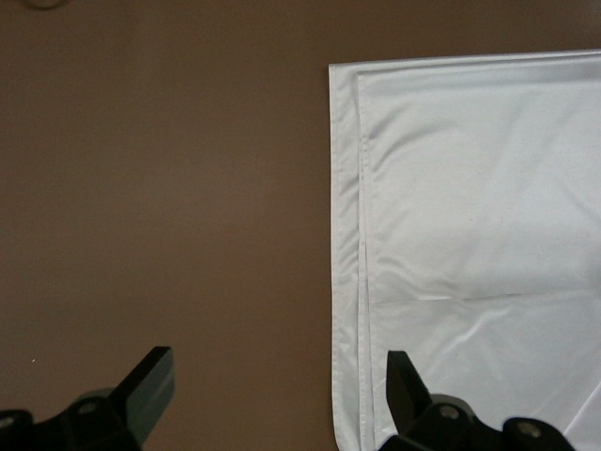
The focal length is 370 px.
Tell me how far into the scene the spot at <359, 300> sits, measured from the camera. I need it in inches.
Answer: around 22.5 in
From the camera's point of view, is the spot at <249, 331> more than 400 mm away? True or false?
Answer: true
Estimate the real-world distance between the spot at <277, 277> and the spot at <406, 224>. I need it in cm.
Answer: around 21.8 cm
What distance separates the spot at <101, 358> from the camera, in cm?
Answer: around 61.0 cm
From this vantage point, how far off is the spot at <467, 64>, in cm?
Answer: around 54.1 cm
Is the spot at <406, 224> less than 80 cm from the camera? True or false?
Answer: true
